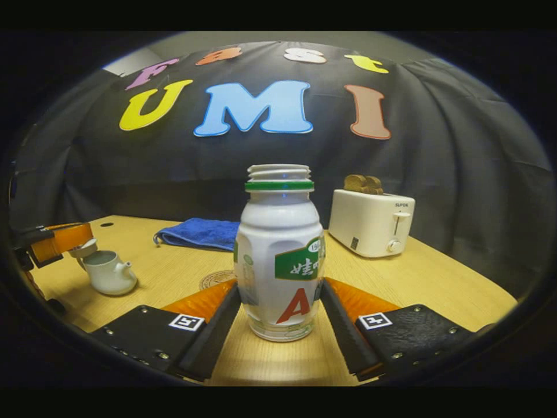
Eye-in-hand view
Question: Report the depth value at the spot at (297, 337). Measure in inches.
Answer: 4.4 inches.

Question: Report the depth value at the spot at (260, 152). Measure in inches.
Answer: 19.3 inches.

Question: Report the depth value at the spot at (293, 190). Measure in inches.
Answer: 3.7 inches.

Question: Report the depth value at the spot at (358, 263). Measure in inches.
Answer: 12.0 inches.

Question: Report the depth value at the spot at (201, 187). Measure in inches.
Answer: 20.4 inches.

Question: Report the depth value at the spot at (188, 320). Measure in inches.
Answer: 2.3 inches.

